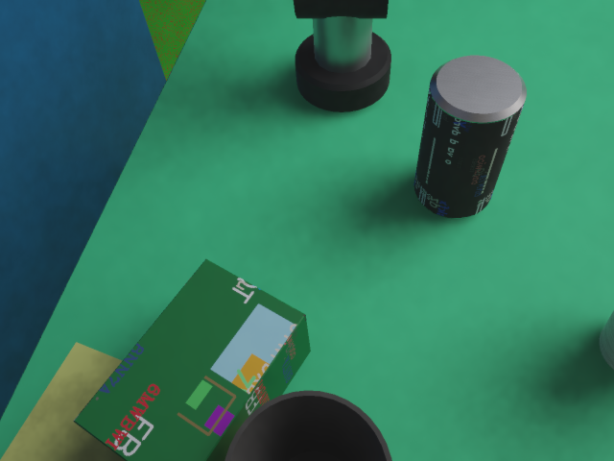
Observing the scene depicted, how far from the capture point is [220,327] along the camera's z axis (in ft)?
1.23

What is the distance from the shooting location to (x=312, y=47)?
1.855 feet

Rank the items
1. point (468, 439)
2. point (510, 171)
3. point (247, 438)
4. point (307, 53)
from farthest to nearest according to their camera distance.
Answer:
point (307, 53) > point (510, 171) > point (468, 439) > point (247, 438)

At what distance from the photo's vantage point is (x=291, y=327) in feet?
1.22

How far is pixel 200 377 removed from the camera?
14.05 inches

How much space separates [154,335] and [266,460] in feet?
0.35

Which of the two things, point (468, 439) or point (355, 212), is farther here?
point (355, 212)

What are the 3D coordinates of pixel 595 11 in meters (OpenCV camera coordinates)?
(0.309, -0.235, 0.624)

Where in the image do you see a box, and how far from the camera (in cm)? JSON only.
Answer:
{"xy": [199, 372], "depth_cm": 35.9}

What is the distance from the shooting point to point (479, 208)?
18.91 inches

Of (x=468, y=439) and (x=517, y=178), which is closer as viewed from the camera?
(x=468, y=439)

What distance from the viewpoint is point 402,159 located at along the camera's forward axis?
0.53 metres

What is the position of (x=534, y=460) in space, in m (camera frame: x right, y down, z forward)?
(0.149, 0.151, 0.382)

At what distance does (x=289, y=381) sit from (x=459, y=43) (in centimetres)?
39.8

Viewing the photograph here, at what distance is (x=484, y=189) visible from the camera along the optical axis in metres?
0.46

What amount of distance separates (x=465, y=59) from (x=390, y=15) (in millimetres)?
250

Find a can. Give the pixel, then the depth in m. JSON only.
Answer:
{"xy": [466, 133], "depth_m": 0.401}

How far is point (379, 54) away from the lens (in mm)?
555

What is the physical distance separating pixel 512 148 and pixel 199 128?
29.5 centimetres
